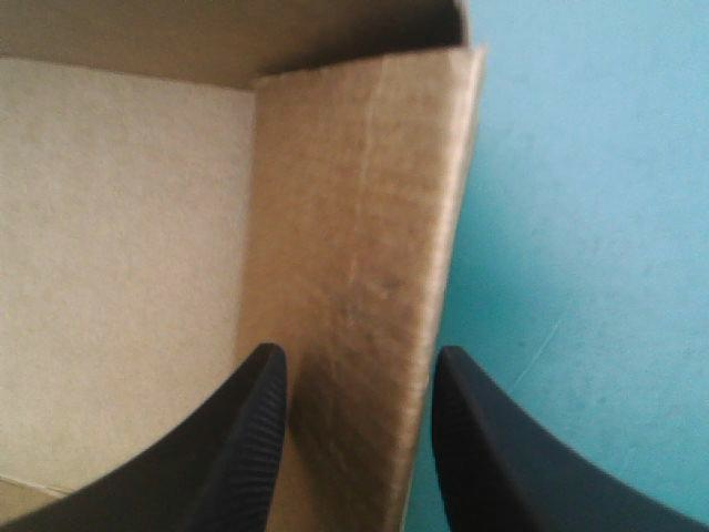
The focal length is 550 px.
Am I right that the point at x=75, y=512 is closer to the camera than the point at x=160, y=181, or not? Return a boolean. True
Let me know how far beyond the point at x=584, y=433 the point at x=188, y=405 sits along the viewing direction. Give it in metres. 0.029 meters.
How far is the point at x=675, y=44 away from the point at x=160, y=181, in metres? 0.181 meters.
How far into the scene is the point at x=675, y=44, counting from the camera, in metres? 0.172 meters.
